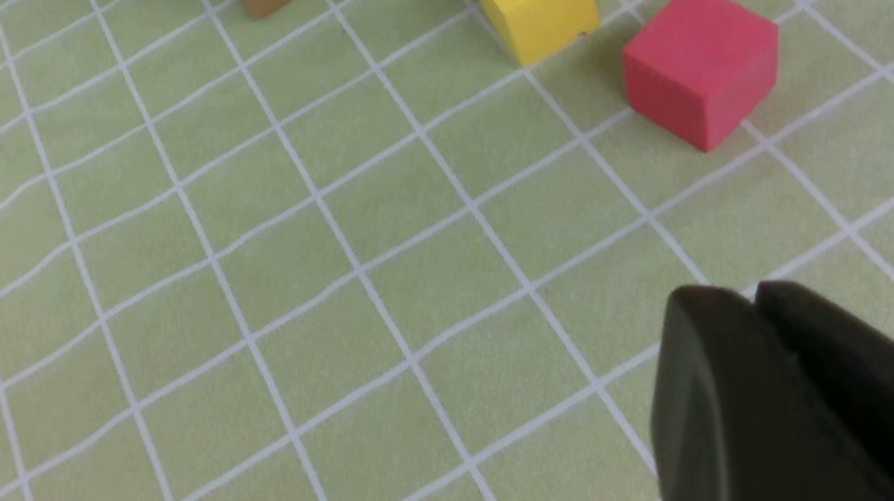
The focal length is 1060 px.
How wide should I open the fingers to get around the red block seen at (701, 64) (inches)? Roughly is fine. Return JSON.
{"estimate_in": 2}

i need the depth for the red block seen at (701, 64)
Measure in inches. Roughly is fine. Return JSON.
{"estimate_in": 15}

